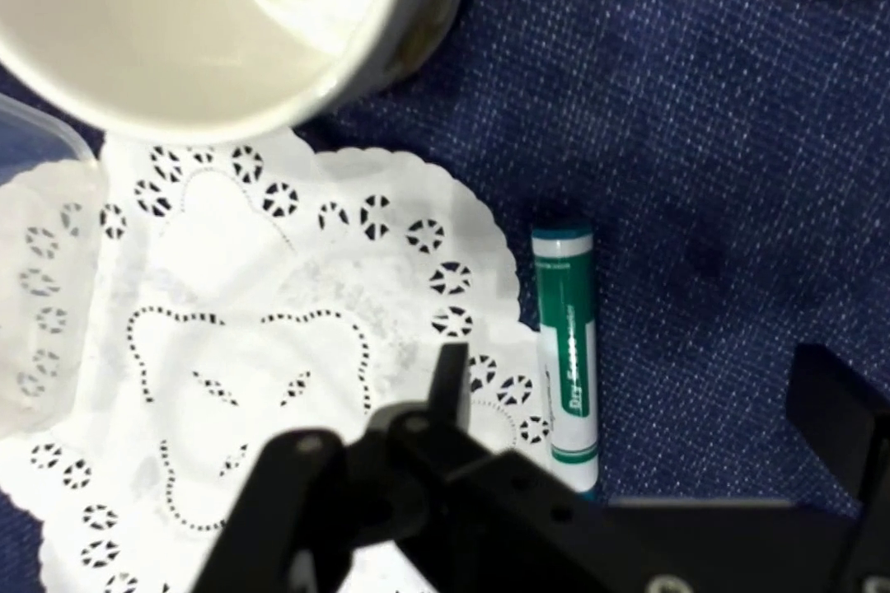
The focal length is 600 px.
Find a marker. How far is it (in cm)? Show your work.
Pixel: (568, 344)
Endpoints: (542, 360), (595, 359)
Apparent size = √((595 - 542)² + (360 - 359)²) = 53 px
Actual size ≈ 1.8 cm
Depth = focal length × actual size / apparent size = 600 × 1.8 / 53 = 20.4 cm
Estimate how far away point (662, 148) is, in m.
0.189
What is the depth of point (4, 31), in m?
0.114
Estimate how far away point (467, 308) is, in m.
0.212
